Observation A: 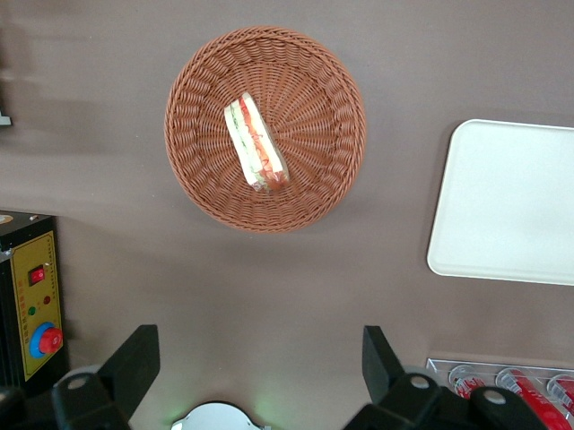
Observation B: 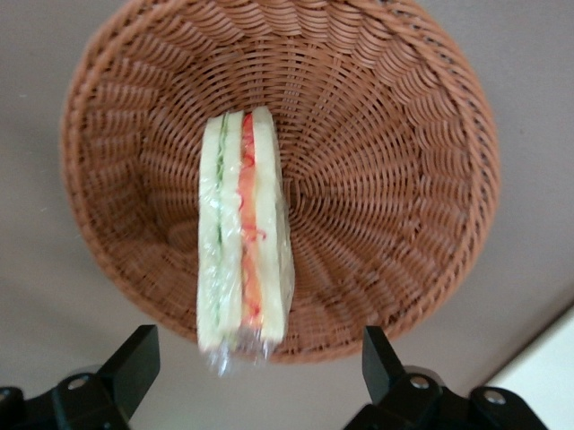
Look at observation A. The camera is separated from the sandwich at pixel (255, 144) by 46.9 cm.
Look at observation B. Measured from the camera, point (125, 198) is 27.8 cm away.
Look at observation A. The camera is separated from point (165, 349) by 67.2 cm.
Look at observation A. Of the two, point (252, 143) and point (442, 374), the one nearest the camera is point (252, 143).
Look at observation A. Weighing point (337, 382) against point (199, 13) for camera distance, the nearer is point (199, 13).
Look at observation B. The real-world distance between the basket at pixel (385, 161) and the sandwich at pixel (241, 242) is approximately 13.1 cm.
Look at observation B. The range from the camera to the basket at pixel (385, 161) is 26.5 cm.
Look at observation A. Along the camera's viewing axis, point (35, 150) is 57.2 cm out.
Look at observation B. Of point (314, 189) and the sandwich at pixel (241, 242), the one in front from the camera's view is the sandwich at pixel (241, 242).
